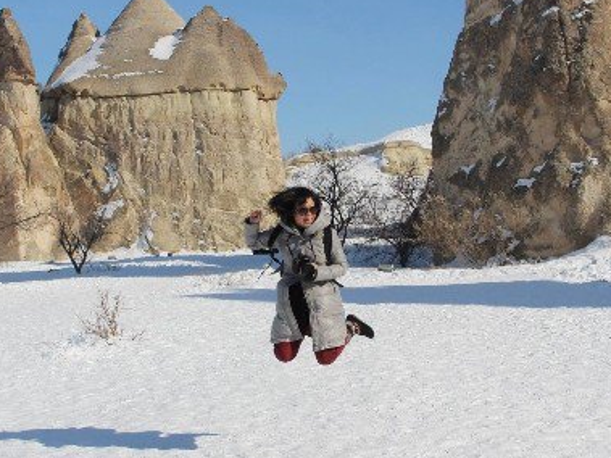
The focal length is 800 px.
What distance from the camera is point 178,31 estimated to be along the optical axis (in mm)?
44843

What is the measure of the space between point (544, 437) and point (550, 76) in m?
17.9

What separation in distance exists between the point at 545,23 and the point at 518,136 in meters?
3.07

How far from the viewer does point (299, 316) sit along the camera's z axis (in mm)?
5246

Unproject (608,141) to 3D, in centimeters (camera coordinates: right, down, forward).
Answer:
(787, -228, 2067)

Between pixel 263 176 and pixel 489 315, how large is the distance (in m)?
32.1

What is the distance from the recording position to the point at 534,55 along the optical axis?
862 inches

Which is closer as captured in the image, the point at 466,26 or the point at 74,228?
the point at 466,26

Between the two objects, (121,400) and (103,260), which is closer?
(121,400)

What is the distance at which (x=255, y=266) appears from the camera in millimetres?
26307

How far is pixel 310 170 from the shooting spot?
198 feet

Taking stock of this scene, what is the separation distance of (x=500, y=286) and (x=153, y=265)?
53.9ft

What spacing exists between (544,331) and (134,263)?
23871 millimetres

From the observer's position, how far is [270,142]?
4499 cm

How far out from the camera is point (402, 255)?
2602 centimetres

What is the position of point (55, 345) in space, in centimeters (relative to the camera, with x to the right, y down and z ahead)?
(-340, 160, 1094)

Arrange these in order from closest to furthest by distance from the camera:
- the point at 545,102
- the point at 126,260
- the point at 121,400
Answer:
the point at 121,400
the point at 545,102
the point at 126,260

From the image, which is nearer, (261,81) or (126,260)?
(126,260)

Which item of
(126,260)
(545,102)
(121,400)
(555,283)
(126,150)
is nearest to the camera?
(121,400)

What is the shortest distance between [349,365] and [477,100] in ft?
54.2

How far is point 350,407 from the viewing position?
6.49m

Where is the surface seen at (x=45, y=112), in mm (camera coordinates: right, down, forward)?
(-13598, -6108, 42608)

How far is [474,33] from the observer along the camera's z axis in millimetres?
24143
